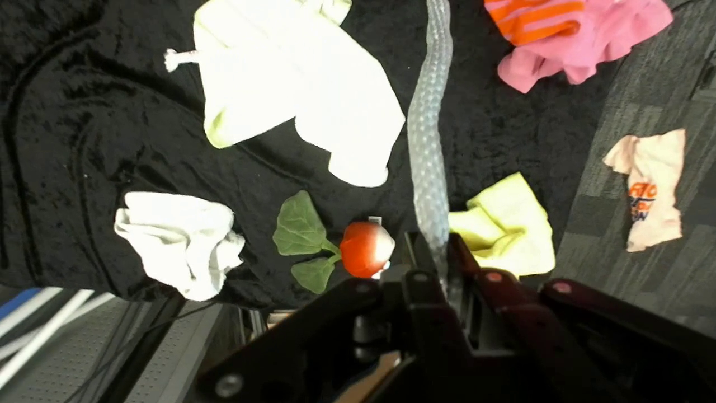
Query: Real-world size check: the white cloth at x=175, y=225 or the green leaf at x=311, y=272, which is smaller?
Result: the green leaf
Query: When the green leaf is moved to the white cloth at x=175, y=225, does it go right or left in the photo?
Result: left
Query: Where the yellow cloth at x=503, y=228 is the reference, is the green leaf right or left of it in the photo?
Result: left
